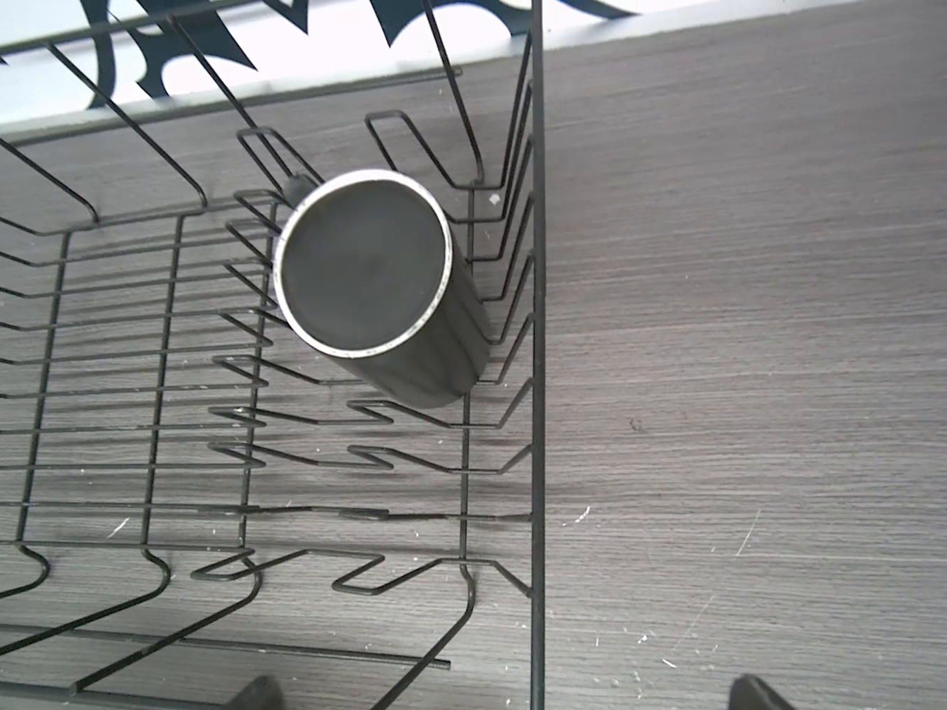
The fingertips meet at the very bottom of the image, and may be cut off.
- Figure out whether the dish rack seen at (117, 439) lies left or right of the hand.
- left
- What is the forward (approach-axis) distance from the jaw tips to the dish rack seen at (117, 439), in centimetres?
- 25.1 cm
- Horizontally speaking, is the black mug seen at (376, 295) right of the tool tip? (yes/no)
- no
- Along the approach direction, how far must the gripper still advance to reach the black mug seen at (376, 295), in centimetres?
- 14.2 cm
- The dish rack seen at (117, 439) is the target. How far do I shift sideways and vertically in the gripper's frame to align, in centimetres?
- 30.0 cm left; 7.9 cm down
